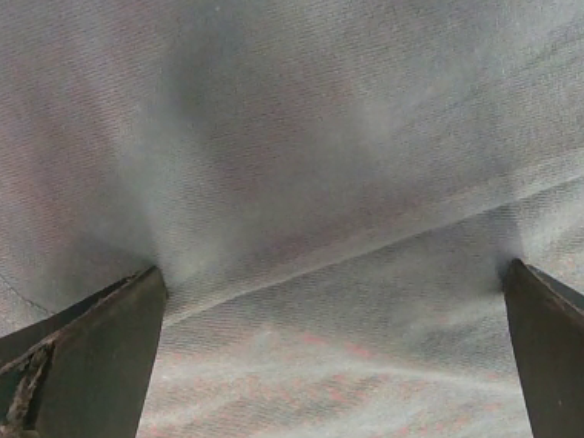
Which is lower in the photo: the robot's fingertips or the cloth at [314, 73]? the robot's fingertips
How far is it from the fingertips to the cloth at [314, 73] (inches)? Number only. 2.0
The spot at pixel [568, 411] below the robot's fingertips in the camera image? yes
